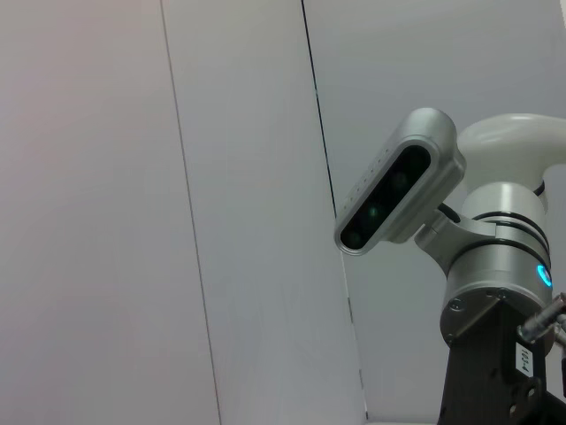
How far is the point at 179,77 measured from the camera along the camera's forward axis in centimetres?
63.7

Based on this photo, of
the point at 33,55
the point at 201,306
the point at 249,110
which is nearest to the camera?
the point at 33,55

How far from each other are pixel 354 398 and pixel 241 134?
511 mm

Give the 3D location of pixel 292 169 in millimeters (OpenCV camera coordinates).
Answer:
(24, -72, 851)

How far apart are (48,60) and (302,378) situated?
55.4cm

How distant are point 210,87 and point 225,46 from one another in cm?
7.8

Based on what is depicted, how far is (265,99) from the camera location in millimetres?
806

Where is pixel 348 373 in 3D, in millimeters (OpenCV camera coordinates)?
(122, 273, 934)

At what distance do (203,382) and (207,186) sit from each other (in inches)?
9.01

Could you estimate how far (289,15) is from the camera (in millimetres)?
913

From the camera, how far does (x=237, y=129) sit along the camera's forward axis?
2.390 ft

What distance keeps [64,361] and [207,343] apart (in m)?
0.19

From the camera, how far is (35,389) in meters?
0.44

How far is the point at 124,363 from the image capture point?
52.1 cm

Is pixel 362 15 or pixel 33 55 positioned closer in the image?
pixel 33 55

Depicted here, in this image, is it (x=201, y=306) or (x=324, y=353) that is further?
(x=324, y=353)

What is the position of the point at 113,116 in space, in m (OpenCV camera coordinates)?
(-0.163, -0.098, 0.539)

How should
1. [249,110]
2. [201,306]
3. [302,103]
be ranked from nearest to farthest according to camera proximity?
1. [201,306]
2. [249,110]
3. [302,103]

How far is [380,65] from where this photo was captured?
0.91 m

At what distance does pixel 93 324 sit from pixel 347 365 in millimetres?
550

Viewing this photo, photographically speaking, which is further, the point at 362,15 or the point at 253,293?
the point at 362,15

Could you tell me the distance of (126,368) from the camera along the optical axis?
0.52 m

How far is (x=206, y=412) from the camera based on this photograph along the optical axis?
24.16 inches
